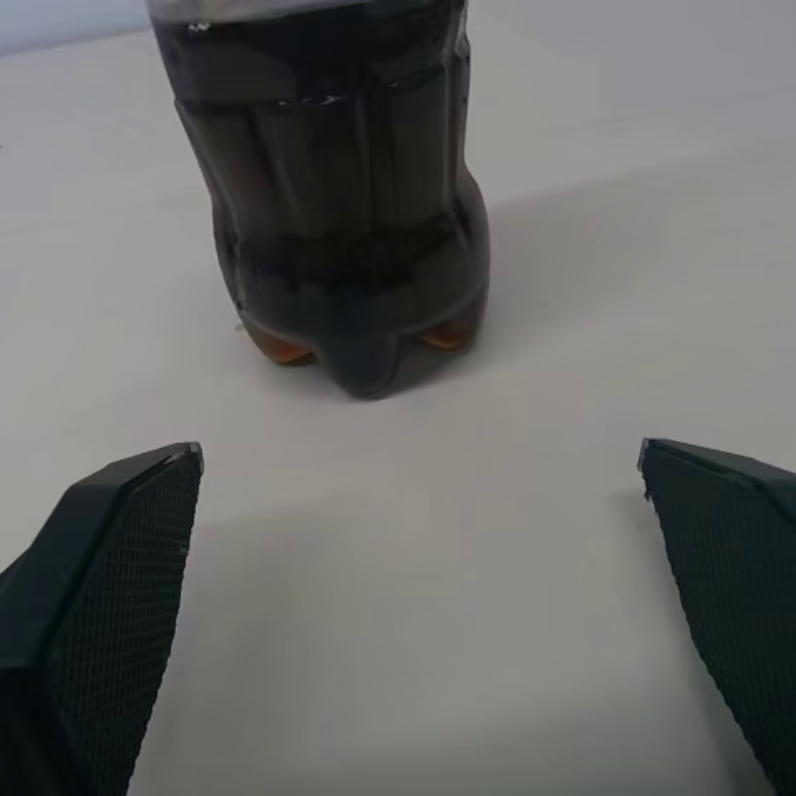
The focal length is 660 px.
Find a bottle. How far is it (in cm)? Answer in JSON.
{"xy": [320, 106], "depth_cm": 10.6}
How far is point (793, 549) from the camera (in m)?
0.068
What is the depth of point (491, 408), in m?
0.144
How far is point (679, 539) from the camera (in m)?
0.091
